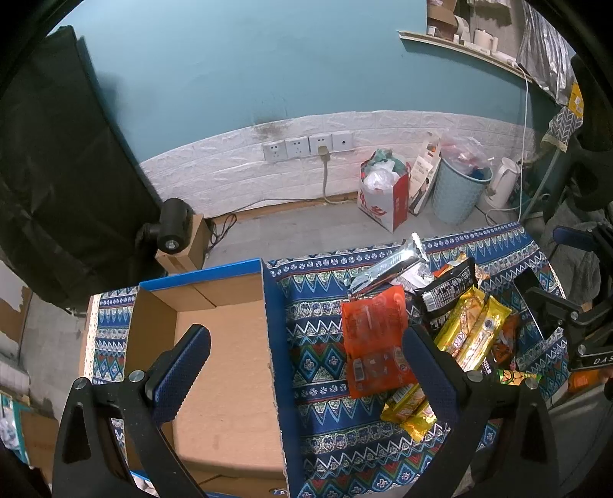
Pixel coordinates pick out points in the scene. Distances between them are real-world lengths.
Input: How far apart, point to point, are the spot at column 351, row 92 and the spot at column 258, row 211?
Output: 63.6 centimeters
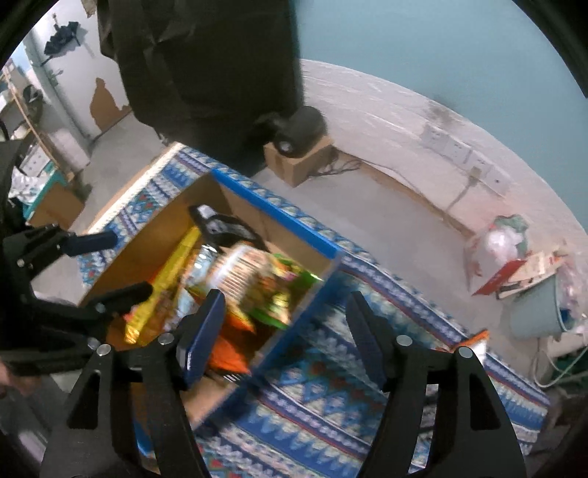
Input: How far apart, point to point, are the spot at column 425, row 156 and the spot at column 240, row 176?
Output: 62.6 centimeters
